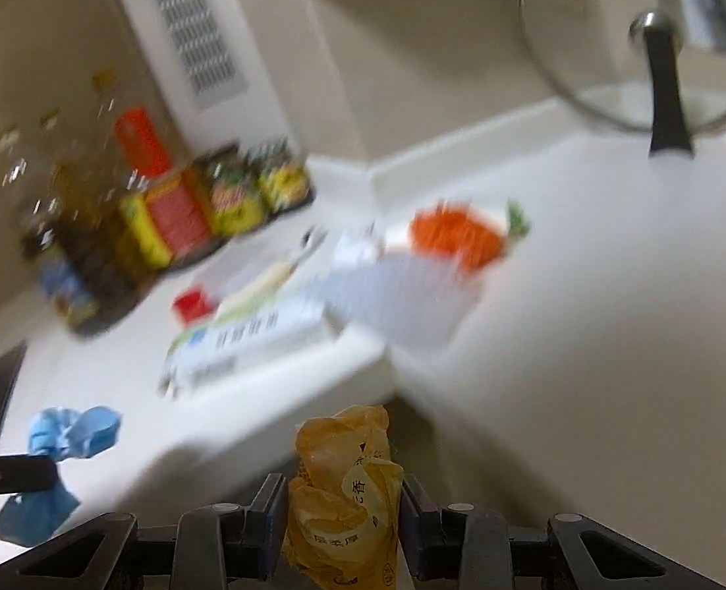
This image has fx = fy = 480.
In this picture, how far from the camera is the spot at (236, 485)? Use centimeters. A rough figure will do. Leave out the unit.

31

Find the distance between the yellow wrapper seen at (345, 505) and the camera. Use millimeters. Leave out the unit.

117

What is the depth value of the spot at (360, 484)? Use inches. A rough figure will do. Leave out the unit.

5

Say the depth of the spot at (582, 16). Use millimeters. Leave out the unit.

591

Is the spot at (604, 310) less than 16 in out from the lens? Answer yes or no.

yes

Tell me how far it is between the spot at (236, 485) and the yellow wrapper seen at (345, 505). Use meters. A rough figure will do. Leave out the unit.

0.22

